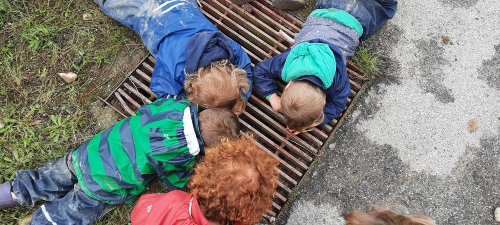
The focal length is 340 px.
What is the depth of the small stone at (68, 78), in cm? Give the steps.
Edges: (59, 76), (77, 75)
Real size ≈ 14.2 cm
Size in pixels = √((77 - 59)² + (76 - 75)²) = 18 px
Depth = focal length · real size / size in pixels = 340 · 14.2 / 18 = 268.2 cm
